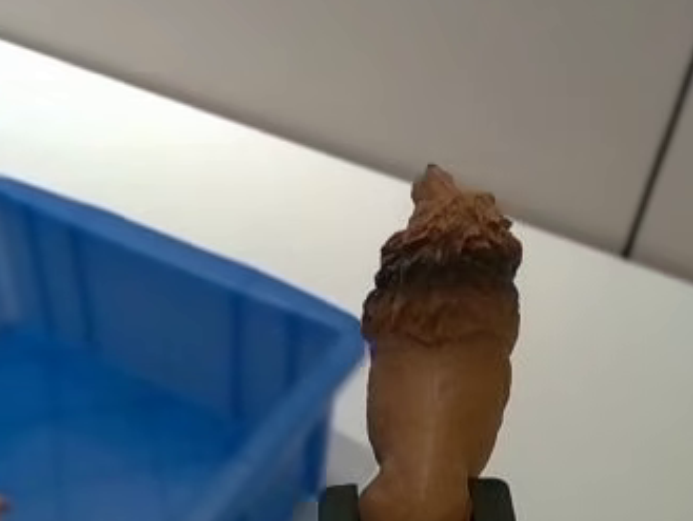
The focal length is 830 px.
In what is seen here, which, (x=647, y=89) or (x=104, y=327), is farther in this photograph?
(x=647, y=89)

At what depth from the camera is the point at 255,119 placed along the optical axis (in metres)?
0.548

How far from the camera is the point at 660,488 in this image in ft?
1.097

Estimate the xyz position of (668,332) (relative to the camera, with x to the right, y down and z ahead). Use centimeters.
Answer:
(16.6, 3.7, 41.6)

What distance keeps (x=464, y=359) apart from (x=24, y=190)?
0.747 ft

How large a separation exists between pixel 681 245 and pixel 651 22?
0.124 meters

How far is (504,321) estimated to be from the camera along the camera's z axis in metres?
0.174

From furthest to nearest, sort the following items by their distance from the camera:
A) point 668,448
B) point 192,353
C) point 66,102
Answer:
point 66,102, point 668,448, point 192,353

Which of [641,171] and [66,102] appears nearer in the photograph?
[641,171]

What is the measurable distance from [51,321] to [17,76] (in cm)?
26.6

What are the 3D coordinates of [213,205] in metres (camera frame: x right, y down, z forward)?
(-0.073, -0.030, 0.470)

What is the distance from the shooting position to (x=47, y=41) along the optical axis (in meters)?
0.598

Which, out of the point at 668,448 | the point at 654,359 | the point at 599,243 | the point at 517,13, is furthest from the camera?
the point at 599,243

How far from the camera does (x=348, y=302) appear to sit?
16.34 inches

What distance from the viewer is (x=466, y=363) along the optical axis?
172mm

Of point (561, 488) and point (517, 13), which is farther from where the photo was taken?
point (517, 13)

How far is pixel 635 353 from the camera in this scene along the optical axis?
401mm

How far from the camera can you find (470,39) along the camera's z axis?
454 mm

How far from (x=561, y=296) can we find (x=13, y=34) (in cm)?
43.0

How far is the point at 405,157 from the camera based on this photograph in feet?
1.675

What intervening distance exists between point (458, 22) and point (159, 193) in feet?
0.626

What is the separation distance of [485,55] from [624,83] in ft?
0.250

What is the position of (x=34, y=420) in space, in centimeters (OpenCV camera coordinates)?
(-12.2, 6.3, 32.9)
